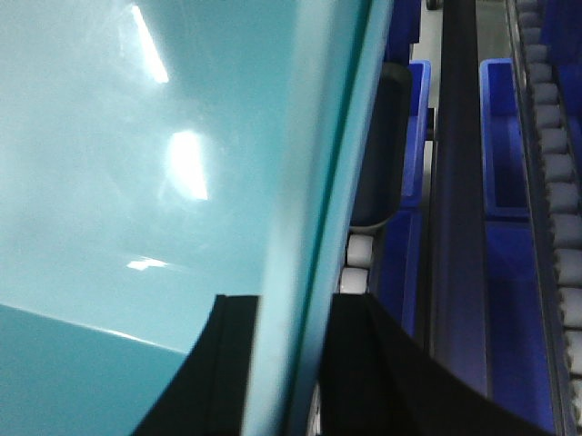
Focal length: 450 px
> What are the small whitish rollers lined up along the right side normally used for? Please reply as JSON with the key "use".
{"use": "letting containers or goods roll along easily"}
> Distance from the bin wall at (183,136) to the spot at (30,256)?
approx 101 millimeters
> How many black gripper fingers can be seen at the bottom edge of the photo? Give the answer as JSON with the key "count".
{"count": 2}
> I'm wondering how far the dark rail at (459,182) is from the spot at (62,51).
The distance is about 321 millimeters.
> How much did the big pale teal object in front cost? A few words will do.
Can't tell from the photo.
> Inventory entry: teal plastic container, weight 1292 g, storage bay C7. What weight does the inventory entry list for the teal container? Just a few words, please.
1292 g
